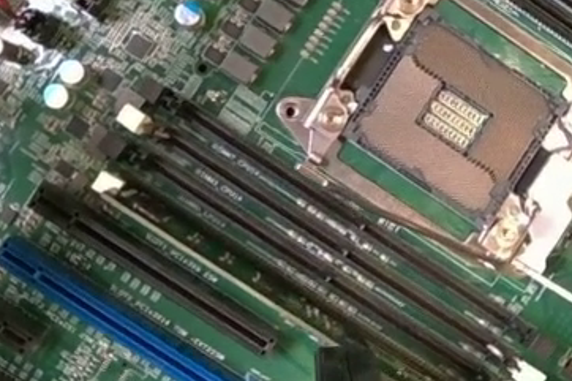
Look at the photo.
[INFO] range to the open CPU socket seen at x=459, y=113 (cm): 21.1
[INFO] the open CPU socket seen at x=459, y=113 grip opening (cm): 8.7
